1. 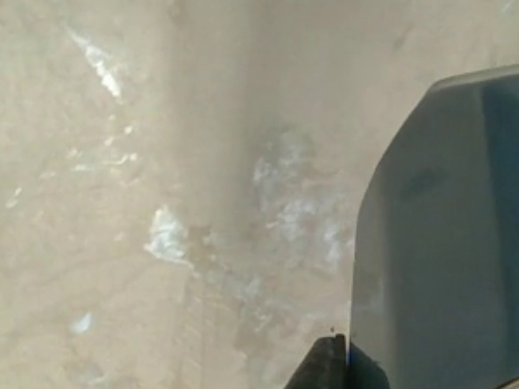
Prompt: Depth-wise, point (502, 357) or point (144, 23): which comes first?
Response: point (502, 357)

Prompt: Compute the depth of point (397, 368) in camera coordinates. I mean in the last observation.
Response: around 9.8 centimeters

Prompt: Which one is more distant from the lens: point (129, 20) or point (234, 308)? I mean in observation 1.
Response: point (234, 308)

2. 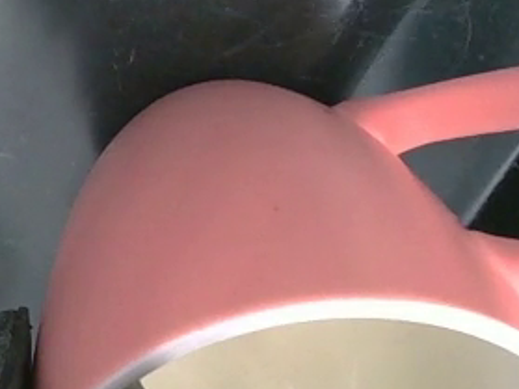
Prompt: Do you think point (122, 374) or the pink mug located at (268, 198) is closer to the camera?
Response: point (122, 374)

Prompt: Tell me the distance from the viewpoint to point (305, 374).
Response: around 16.3 centimeters

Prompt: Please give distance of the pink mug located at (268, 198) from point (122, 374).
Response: around 3.5 centimeters

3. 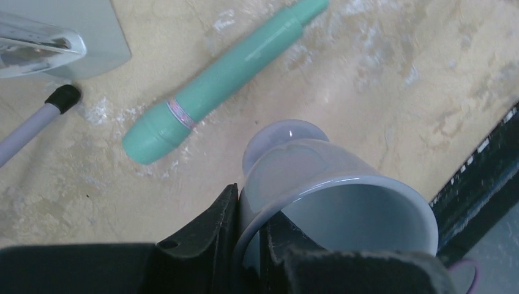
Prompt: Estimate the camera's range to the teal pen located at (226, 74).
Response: around 23.8 centimeters

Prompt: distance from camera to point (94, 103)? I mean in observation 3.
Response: around 26.5 centimeters

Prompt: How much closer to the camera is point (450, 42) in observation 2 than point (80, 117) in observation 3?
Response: 7.9 centimeters

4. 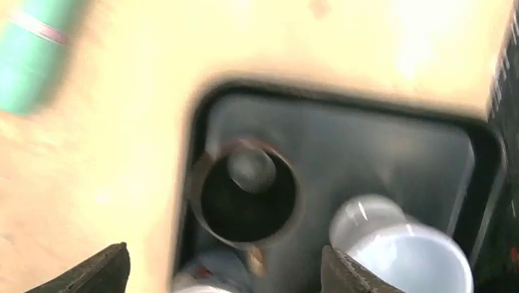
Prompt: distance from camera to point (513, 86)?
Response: around 33.7 centimeters

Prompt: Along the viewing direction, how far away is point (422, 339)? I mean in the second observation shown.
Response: around 14.7 centimeters

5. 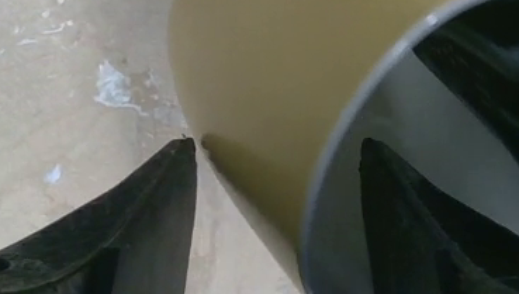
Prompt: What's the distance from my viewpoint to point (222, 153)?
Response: around 13.5 centimeters

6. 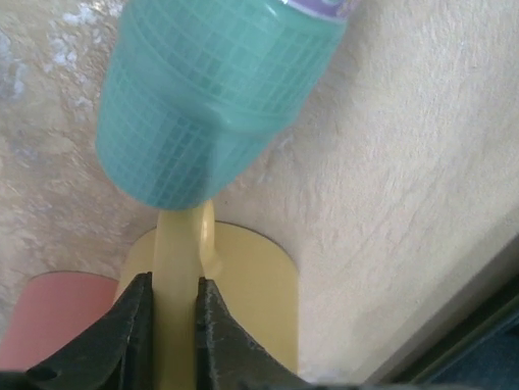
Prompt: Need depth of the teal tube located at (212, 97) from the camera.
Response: around 8.5 centimeters

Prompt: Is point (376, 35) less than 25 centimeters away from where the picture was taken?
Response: yep

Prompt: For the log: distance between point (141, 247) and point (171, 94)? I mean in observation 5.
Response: around 19.3 centimeters

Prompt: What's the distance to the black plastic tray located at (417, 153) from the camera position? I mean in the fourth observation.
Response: around 34.7 centimeters

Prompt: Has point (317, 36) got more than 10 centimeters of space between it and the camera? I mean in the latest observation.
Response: nope

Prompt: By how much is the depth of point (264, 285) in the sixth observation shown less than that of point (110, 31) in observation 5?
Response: 8.5 centimeters

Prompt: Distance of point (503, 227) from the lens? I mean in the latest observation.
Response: around 17.6 centimeters

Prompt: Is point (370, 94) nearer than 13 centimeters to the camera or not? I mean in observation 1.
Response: nope

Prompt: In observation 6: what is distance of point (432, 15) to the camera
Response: around 11.9 centimeters

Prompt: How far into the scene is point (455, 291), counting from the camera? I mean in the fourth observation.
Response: around 27.4 centimeters

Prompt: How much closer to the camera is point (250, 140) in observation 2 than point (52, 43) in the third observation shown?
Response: 4.5 centimeters

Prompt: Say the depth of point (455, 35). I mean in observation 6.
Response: around 12.3 centimeters

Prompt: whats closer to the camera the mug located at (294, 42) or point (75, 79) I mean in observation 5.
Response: the mug located at (294, 42)

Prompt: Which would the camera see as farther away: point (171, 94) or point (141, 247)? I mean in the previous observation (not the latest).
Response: point (171, 94)

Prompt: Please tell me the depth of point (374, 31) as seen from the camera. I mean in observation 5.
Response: around 10.3 centimeters

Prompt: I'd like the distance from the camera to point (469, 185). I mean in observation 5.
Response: around 15.4 centimeters

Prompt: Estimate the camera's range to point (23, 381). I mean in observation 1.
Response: around 30.8 centimeters

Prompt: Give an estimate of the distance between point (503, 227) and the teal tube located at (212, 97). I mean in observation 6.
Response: around 13.8 centimeters

